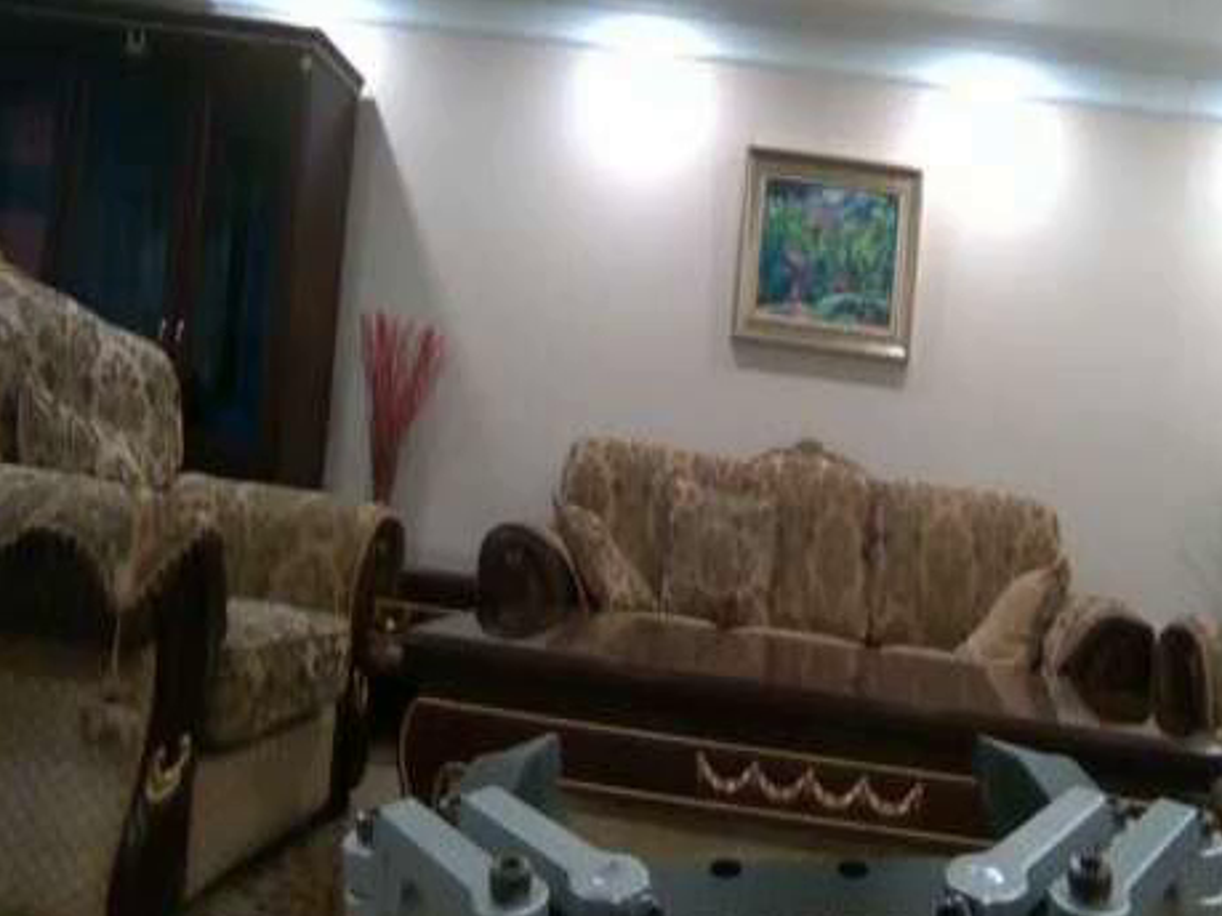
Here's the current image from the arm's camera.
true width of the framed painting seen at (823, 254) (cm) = 76.7
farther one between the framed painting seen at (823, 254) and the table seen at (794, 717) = framed painting
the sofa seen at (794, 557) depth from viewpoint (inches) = 134.4
